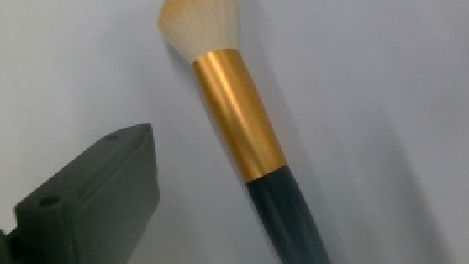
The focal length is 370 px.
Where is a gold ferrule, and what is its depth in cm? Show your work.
Pixel: (226, 81)
Edge pixels: (213, 53), (264, 173)
Apparent span = √((264 − 213)² + (173 − 53)²) = 130 px
True span ≈ 4.5 cm
Distance from the camera = focal length × true span / apparent span = 370 × 4.5 / 130 = 12.8 cm
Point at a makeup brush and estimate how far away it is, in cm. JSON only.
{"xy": [199, 10], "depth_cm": 12.5}
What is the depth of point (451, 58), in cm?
14.5
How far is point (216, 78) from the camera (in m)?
0.127
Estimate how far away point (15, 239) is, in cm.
5.9
